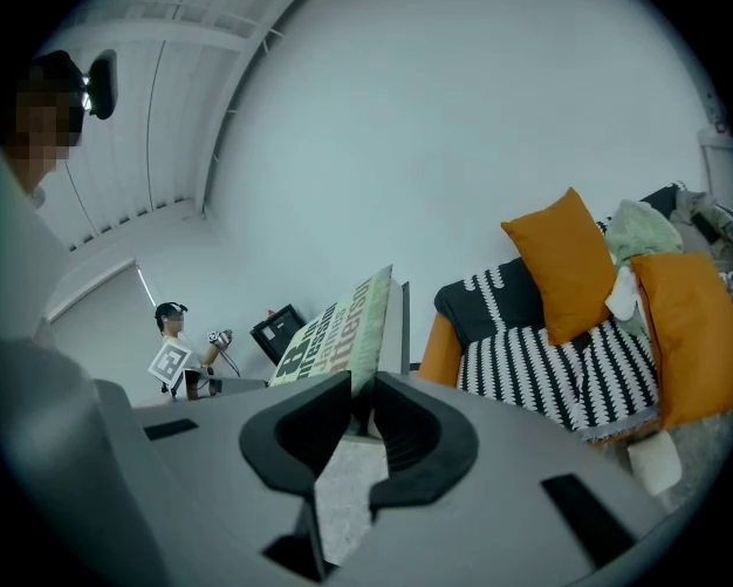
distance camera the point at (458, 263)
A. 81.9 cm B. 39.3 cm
A
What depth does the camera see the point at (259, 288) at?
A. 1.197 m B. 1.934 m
B
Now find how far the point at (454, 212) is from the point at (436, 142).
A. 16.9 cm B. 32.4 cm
B
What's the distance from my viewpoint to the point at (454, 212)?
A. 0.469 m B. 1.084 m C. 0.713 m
C
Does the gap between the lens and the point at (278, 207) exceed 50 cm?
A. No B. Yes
B
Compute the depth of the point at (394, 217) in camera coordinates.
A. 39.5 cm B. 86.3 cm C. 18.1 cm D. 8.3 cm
B
